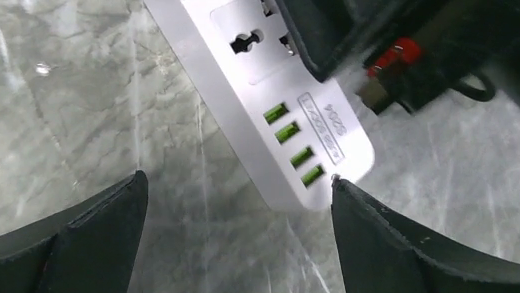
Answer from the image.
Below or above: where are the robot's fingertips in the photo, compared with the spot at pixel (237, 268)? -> Above
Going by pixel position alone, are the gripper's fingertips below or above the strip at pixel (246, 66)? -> Below
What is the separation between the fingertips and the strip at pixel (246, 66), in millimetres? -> About 49 millimetres
